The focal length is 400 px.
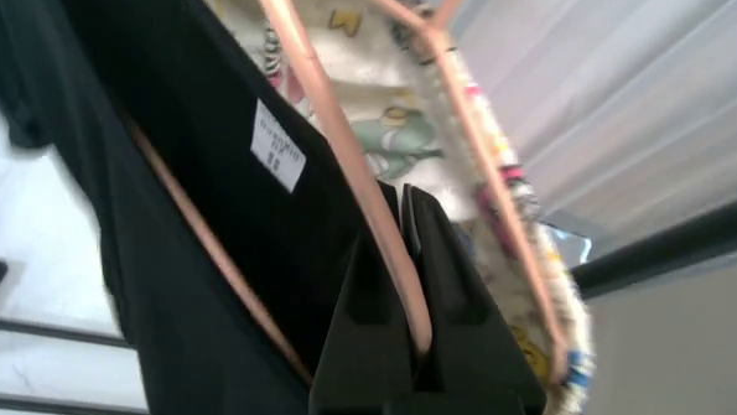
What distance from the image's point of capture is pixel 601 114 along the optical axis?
1.135m

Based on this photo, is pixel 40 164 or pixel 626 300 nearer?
pixel 40 164

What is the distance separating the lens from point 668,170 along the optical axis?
1324 millimetres

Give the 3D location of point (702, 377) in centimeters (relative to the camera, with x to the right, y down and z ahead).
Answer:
(86.8, 44.1, 102.1)

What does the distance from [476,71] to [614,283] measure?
35.36 inches

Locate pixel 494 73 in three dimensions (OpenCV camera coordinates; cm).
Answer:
(32.9, -34.9, 104.3)

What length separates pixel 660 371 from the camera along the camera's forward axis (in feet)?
3.636

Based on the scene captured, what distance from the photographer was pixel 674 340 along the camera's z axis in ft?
3.619

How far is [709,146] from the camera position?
120.9cm

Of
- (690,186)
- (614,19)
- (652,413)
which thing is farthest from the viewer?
(690,186)

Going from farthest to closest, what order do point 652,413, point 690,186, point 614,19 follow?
1. point 690,186
2. point 652,413
3. point 614,19

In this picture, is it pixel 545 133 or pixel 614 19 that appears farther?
pixel 545 133

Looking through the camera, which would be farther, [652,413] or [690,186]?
[690,186]

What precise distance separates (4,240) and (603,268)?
1.200 meters

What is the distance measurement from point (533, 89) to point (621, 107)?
258mm

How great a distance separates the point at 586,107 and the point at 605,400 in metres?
0.890

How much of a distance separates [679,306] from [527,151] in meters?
0.613

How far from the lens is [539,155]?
1.300 m

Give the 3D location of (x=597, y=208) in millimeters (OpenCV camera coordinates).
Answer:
(895, 5, 1555)

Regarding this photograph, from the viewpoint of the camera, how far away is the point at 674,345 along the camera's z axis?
3.606ft

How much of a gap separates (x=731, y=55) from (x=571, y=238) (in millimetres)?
869

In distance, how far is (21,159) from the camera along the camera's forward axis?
997mm

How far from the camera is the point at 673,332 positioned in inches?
43.62
